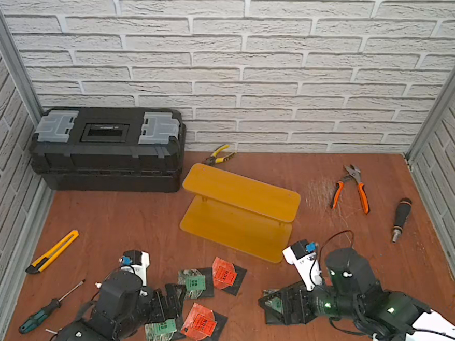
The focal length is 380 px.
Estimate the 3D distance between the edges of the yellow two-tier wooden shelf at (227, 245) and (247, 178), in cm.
19.3
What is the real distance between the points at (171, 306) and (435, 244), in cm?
75.0
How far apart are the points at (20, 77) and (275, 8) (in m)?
0.700
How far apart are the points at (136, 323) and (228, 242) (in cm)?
38.3
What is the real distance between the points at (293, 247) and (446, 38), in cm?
70.4
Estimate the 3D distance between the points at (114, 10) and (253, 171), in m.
0.594
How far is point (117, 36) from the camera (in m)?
0.966
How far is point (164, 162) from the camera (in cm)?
100.9
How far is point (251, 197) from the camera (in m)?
0.941
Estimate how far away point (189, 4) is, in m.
0.900
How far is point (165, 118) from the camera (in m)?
1.070
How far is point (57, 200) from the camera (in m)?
1.112
